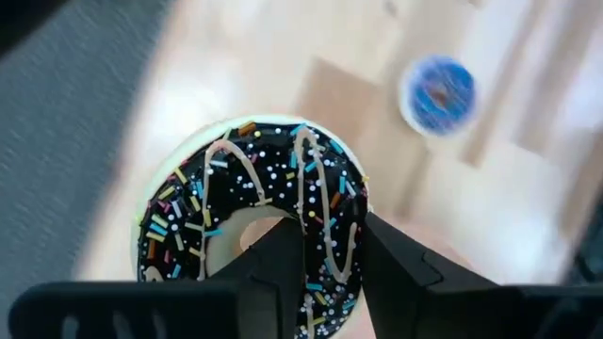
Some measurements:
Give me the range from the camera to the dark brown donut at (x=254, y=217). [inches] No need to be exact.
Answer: It's about 4 in away.
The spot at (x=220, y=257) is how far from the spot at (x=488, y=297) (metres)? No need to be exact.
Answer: 0.07 m or so.
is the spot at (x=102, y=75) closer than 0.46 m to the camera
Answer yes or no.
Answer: Yes.
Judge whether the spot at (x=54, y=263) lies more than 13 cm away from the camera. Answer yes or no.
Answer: Yes.
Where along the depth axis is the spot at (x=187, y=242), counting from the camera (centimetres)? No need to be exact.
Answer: The spot at (x=187, y=242) sits about 9 cm away.
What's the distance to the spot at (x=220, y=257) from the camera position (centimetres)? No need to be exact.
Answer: Estimated at 9 cm.
